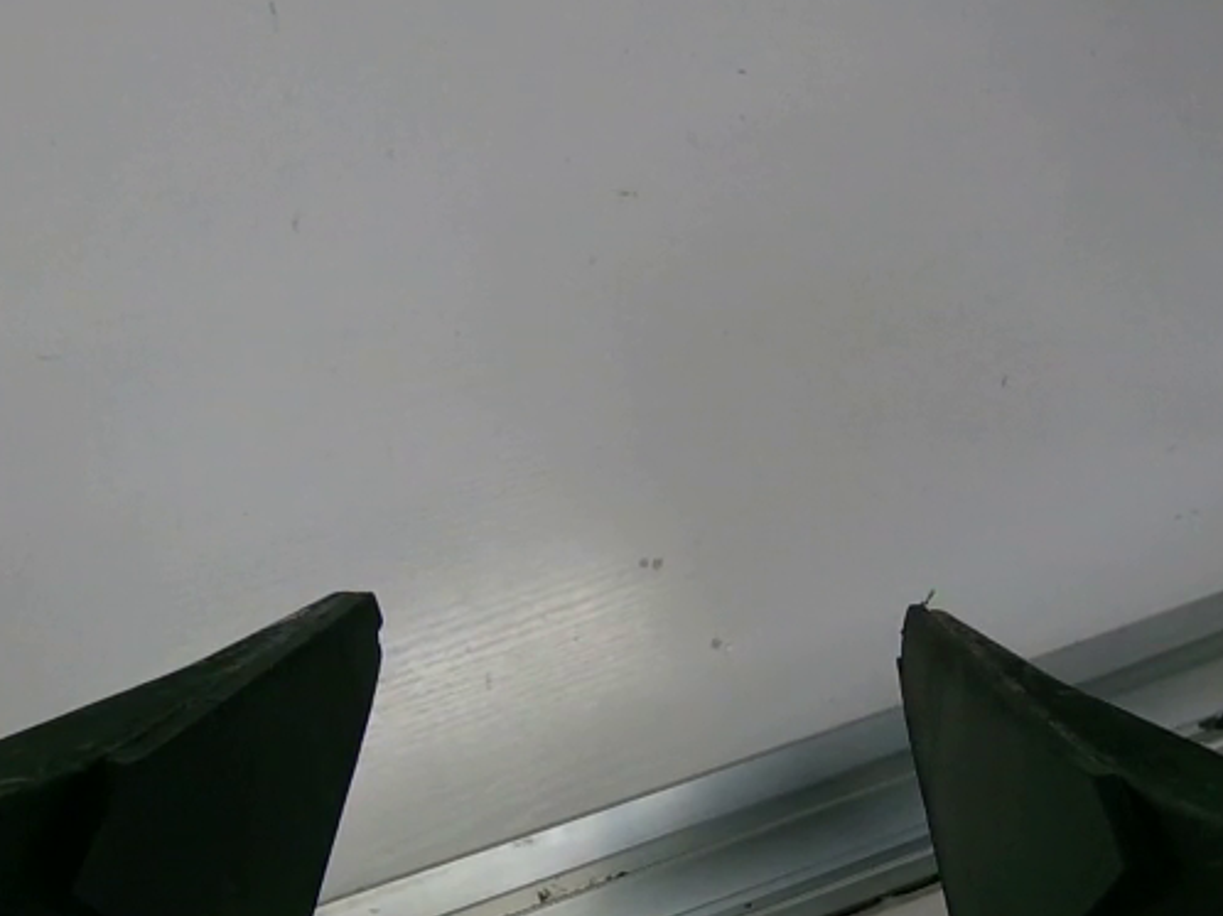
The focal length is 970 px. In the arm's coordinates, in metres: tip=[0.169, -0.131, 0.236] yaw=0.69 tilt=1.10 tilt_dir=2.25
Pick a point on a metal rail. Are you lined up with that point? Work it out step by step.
Metal rail: at (870, 804)
Where the gripper would land if it went straight down: (644, 683)
Gap right in the image ≈ 0.088 m
Gap up in the image ≈ -0.046 m
Image right, in the arm's axes = (cos(yaw), sin(yaw)) = (cos(0.69), sin(0.69)) = (0.771, 0.637)
Image up, in the arm's axes = (-sin(yaw), cos(yaw)) = (-0.637, 0.771)
Move = gap right × image right + gap up × image up = 0.088 × (0.771, 0.637) + (-0.046) × (-0.637, 0.771) = (0.097, 0.021) m
New position = tip + move = (0.169, -0.131) + (0.097, 0.021) = (0.266, -0.110) m
Length of the move = √(0.097² + 0.021²) = 0.099 m
Lined up (within 0.02 m)? 0.099 ≥ 0.02, so no
